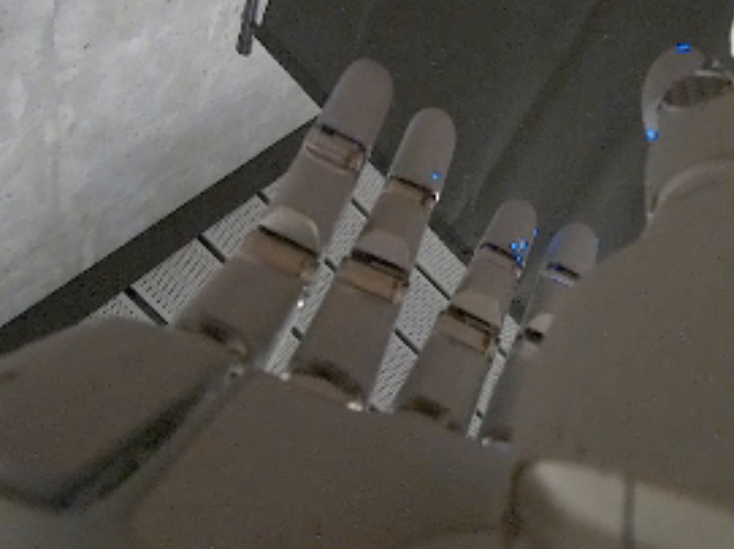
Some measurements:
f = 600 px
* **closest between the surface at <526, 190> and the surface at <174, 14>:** The surface at <526, 190>.
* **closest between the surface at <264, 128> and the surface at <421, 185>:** The surface at <421, 185>.
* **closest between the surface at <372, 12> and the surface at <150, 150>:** The surface at <372, 12>.
